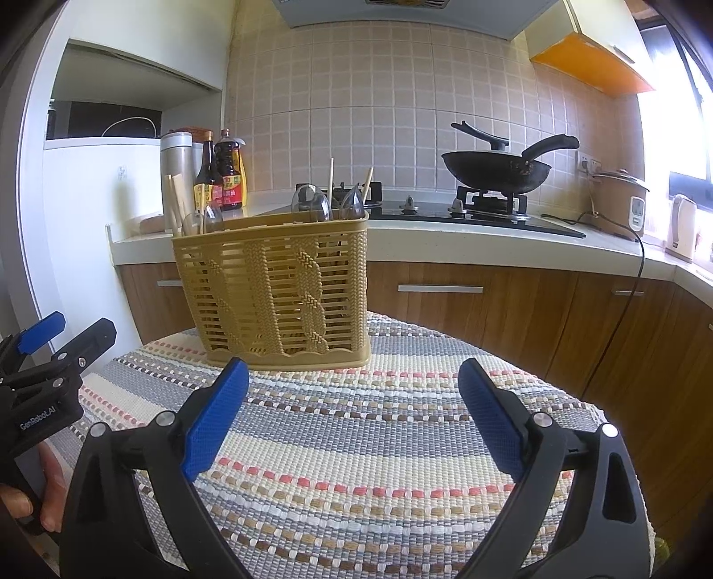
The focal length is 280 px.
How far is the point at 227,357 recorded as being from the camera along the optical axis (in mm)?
261

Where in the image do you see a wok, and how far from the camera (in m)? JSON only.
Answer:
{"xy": [497, 169], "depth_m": 0.523}

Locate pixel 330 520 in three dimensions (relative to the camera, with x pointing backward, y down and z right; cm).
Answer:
(-12.3, 14.1, -1.6)

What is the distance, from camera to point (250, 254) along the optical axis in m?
0.212

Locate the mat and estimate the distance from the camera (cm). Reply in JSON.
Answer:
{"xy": [357, 446], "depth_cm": 18.0}

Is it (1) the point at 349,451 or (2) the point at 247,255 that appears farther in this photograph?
(2) the point at 247,255

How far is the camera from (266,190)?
93.8 cm

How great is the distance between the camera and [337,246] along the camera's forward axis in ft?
0.704

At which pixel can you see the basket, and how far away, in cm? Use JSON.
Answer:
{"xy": [276, 284], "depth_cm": 22.5}

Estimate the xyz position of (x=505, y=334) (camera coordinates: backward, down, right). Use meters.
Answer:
(-0.458, 0.083, 0.282)

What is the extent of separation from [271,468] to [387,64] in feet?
3.623

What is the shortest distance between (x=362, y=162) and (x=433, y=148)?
10.17 inches

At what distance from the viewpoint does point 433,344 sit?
292 millimetres

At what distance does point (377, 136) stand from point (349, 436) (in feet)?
3.018

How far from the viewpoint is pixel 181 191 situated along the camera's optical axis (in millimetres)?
193

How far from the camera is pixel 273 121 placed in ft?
2.742

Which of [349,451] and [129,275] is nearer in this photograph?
[349,451]

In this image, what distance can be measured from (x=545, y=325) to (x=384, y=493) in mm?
473

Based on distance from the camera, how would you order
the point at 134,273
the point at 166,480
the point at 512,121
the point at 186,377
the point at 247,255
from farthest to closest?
1. the point at 512,121
2. the point at 134,273
3. the point at 186,377
4. the point at 247,255
5. the point at 166,480

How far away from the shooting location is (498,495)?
0.125m
